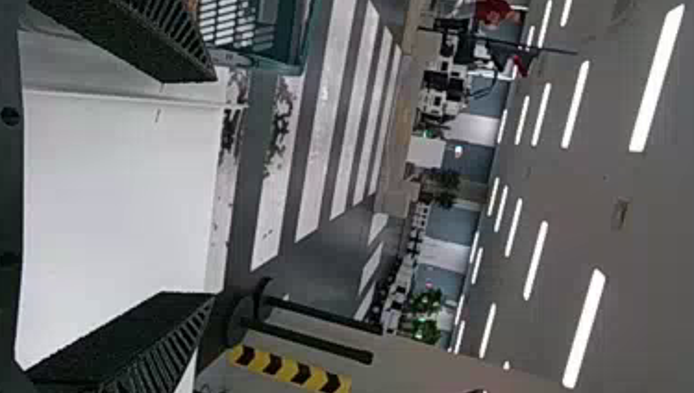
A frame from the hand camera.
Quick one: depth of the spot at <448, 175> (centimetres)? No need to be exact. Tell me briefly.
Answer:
The estimated depth of the spot at <448, 175> from the camera is 1472 cm.
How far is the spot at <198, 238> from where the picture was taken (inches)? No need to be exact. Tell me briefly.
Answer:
The spot at <198, 238> sits 25 in from the camera.
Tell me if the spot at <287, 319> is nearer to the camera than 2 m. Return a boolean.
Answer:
false
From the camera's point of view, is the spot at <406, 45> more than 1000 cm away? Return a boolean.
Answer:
false
